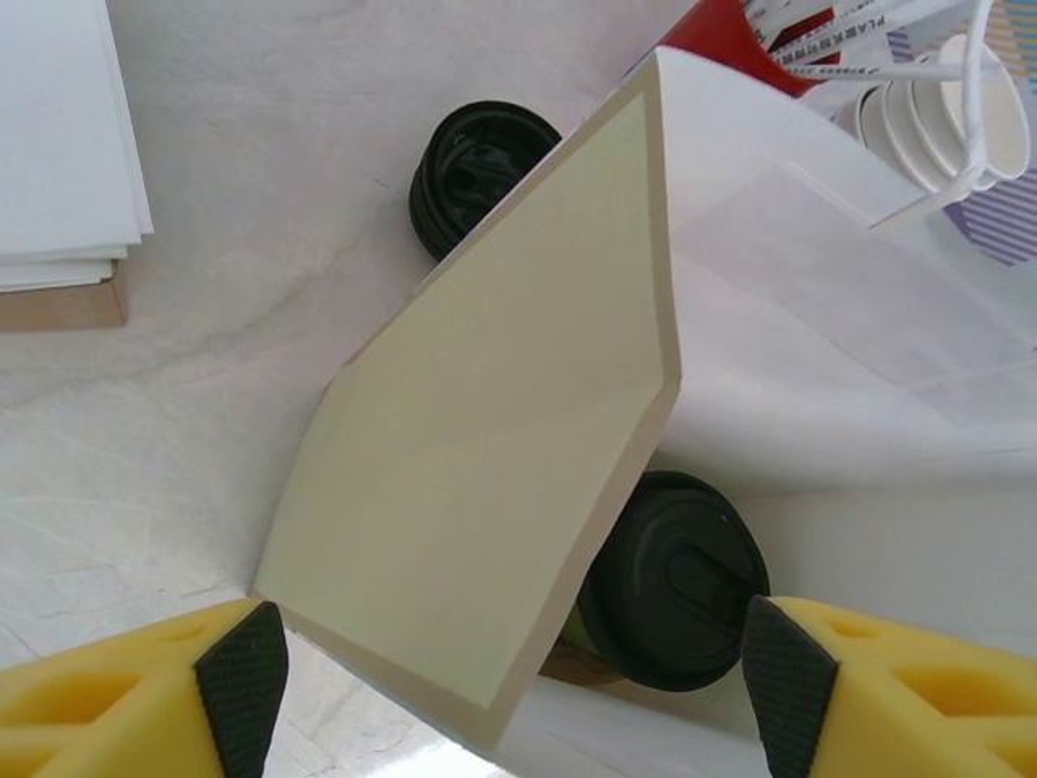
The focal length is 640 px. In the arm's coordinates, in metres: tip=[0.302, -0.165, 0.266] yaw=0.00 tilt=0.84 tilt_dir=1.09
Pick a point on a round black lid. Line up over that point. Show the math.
Round black lid: at (674, 576)
Going straight down, the gripper lands at: (514, 632)
Offset right in the picture ~ 0.132 m
Offset up in the picture ~ 0.004 m
Picture right, in the arm's axes = (cos(yaw), sin(yaw)) = (cos(0.00), sin(0.00)) = (1.000, 0.000)
Picture up, in the arm's axes = (-sin(yaw), cos(yaw)) = (0.000, 1.000)
Move = offset right * picture right + offset up * picture up = 0.132 * (1.000, 0.000) + 0.004 * (0.000, 1.000) = (0.132, 0.004) m
Goal = tip + move = (0.302, -0.165) + (0.132, 0.004) = (0.434, -0.161) m
Distance to move = sqrt(0.132**2 + 0.004**2) = 0.132 m
Lined up before the move (within 0.02 m)? 0.132 >= 0.02, so no
